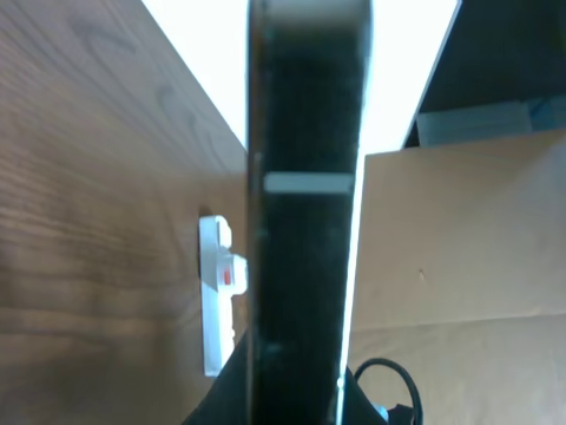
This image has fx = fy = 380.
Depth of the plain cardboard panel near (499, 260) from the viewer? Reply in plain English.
Approximately 33.0 in.
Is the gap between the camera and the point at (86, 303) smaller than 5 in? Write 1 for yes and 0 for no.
0
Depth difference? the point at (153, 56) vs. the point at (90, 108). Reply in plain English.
The gap is 5.0 in.
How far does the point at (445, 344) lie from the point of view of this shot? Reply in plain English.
32.9 in, roughly.
